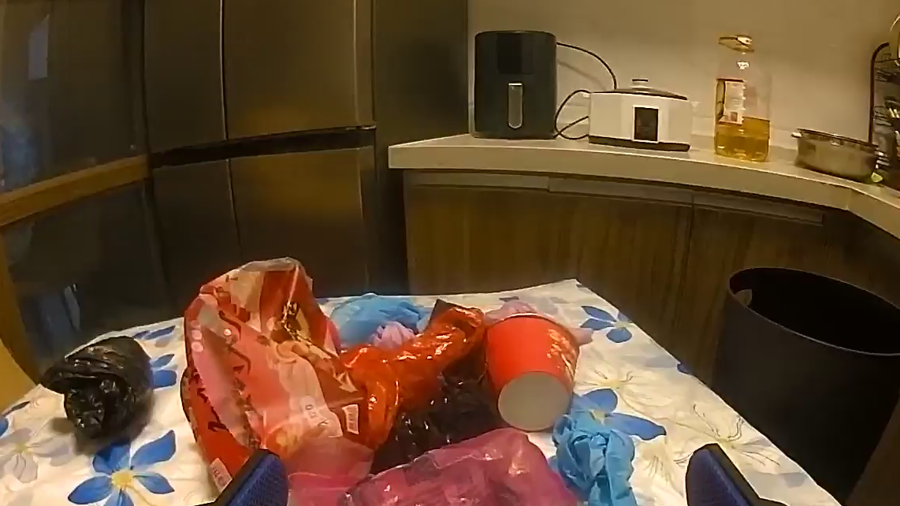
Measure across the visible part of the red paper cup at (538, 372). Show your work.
Physical span ≈ 6.3 cm
Edges: (487, 372), (574, 372)
Span in the image = 574 - 487 = 87 px
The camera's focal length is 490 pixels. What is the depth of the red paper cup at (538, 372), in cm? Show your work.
Distance from the camera = focal length · physical span / span in the image = 490 · 6.3 / 87 = 35.5 cm
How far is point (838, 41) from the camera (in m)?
1.027
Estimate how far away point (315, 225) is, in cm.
99.1
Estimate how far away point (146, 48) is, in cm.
92.7
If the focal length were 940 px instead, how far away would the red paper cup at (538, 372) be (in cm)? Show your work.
Distance from the camera = focal length · physical span / span in the image = 940 · 6.3 / 87 = 68.1 cm
